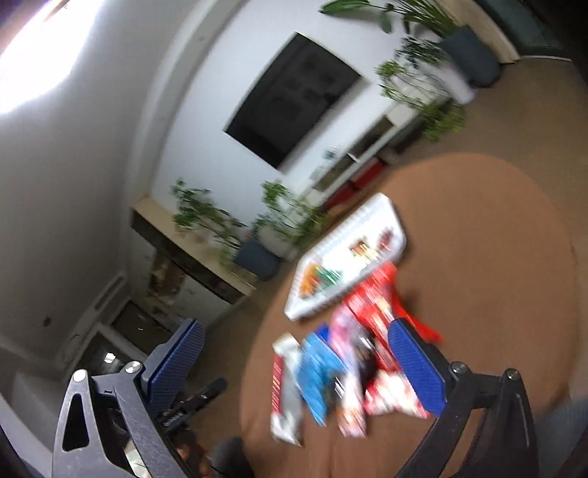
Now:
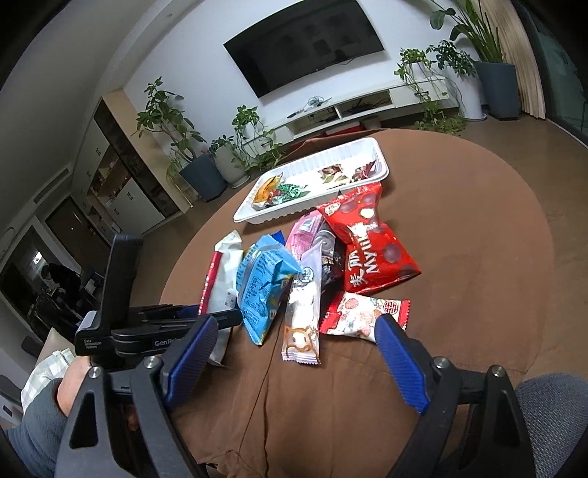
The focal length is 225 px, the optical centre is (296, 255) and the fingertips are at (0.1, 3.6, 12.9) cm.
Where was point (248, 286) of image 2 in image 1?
[307, 384]
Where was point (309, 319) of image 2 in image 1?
[355, 403]
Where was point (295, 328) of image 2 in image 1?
[346, 410]
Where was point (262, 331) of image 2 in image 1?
[324, 416]
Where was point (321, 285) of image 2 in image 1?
[359, 375]
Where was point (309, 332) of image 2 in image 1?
[355, 413]
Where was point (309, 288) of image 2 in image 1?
[350, 380]
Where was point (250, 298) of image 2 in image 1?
[310, 393]
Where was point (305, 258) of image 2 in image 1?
[343, 356]
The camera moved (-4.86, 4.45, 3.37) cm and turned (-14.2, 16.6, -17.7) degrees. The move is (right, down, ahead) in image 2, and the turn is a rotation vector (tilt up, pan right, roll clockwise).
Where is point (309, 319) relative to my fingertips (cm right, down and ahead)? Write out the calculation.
Match in image 1: (355, 403)
Lens distortion: noticeable, but triangulation still works here
Corrected for the turn = (355, 403) rotated by (14.2, -16.6, 17.7) degrees = (253, 333)
Disparity in x = 253 - 309 = -56 px
Pixels from centre = 253 - 296 = -43 px
Depth = (focal length * move right - pixels from centre * move ahead) / disparity = (225 * (-4.86) - (-43) * 3.37) / (-56) = (-1093.5 - (-144.91)) / (-56) = -948.59 / (-56) = 16.9 cm
Right of the camera ~ 1.1 cm
Down from the camera ~ 4.9 cm
From the fingertips = (right, down, depth) - fingertips = (1.1, 4.9, 16.9) - (0.1, 3.6, 12.9) = (1.0, 1.3, 4.0) cm
If I closed now, would that point be between the fingertips? no
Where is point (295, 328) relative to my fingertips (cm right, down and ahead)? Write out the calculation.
Match in image 1: (346, 410)
Lens distortion: noticeable, but triangulation still works here
Corrected for the turn = (346, 410) rotated by (14.2, -16.6, 17.7) degrees = (243, 337)
Disparity in x = 243 - 295 = -52 px
Pixels from centre = 243 - 296 = -53 px
Depth = (focal length * move right - pixels from centre * move ahead) / disparity = (225 * (-4.86) - (-53) * 3.37) / (-52) = (-1093.5 - (-178.61)) / (-52) = -914.89 / (-52) = 17.6 cm
Right of the camera = (x - centre x) * depth / focal length = (295 - 296) * 17.6 / 225 = -0.1 cm
Down from the camera = (y - centre y) * depth / focal length = (328 - 255) * 17.6 / 225 = 5.7 cm
From the fingertips = (right, down, depth) - fingertips = (-0.1, 5.7, 17.6) - (0.1, 3.6, 12.9) = (-0.2, 2.1, 4.7) cm
If I closed now, would that point be between the fingertips? no
